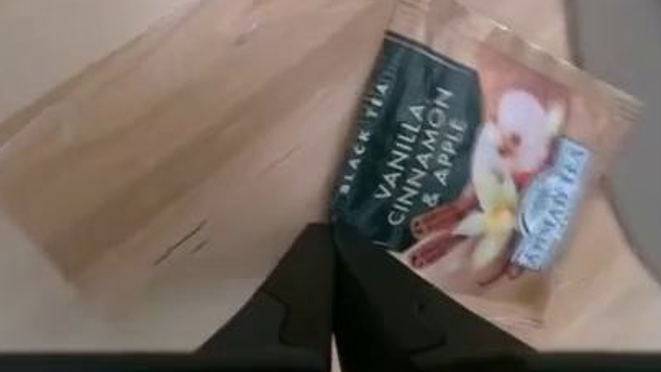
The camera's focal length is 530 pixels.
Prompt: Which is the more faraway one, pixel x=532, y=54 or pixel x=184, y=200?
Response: pixel x=532, y=54

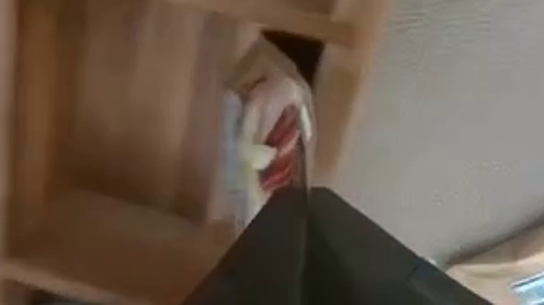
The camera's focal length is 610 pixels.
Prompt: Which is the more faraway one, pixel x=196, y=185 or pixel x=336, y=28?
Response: pixel x=196, y=185

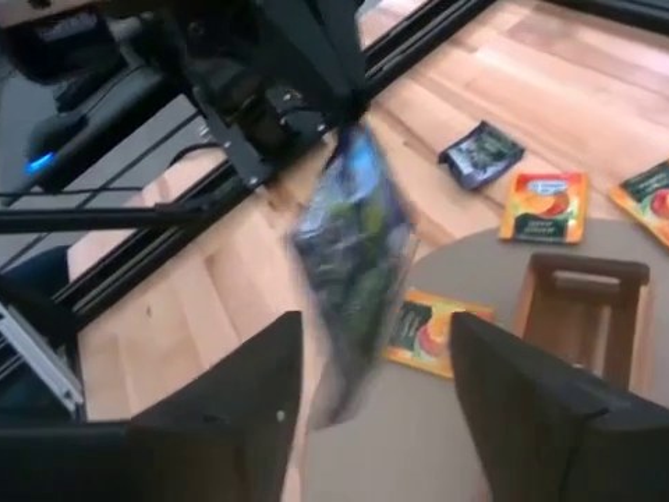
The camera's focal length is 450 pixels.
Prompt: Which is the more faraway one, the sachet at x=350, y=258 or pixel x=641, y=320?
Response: pixel x=641, y=320

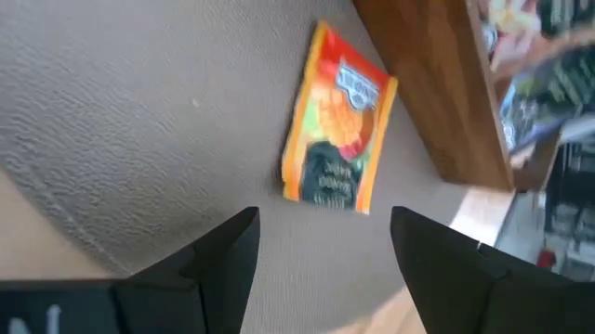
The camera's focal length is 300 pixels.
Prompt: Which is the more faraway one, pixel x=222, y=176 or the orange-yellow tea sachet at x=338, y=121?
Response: orange-yellow tea sachet at x=338, y=121

